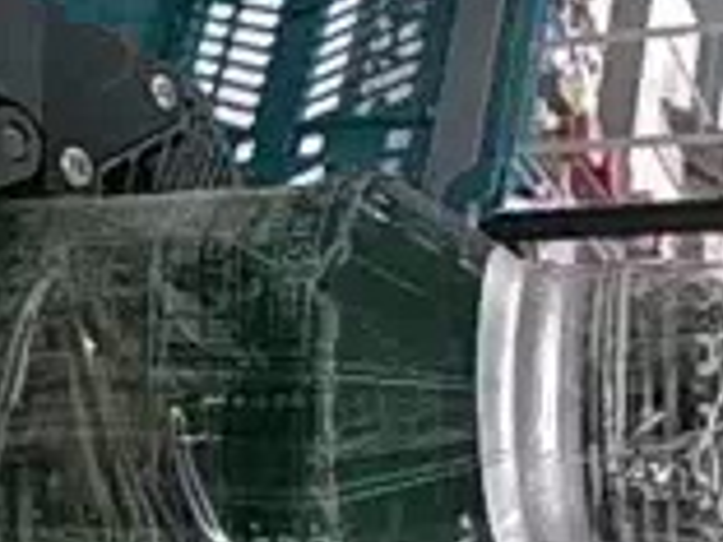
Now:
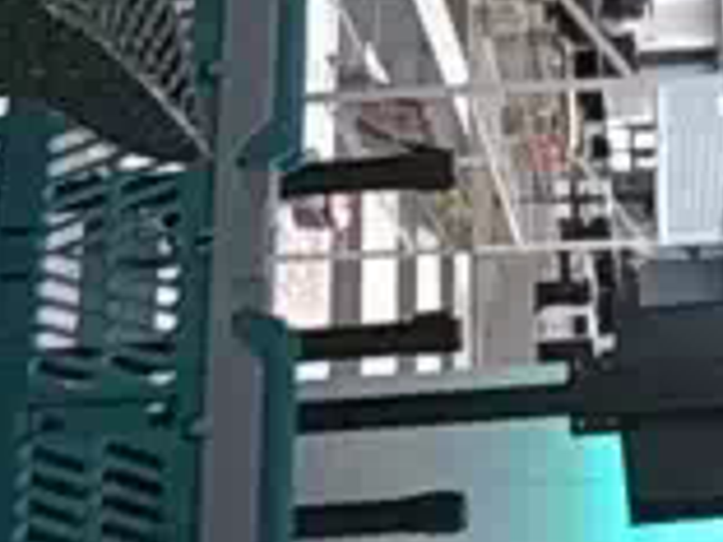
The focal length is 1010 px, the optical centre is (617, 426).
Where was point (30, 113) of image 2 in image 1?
[271, 156]
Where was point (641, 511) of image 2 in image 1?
out of view
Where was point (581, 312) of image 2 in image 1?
out of view
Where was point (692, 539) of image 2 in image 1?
out of view
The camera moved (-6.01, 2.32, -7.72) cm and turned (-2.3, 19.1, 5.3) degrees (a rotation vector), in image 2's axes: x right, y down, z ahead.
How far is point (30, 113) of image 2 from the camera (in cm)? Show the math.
Match in image 1: (271, 156)
Lens distortion: too large to triangulate
Depth ≈ 52.1 cm
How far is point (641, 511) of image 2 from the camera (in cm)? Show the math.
Match in image 1: out of view, so can't triangulate
Depth ≈ 154.1 cm
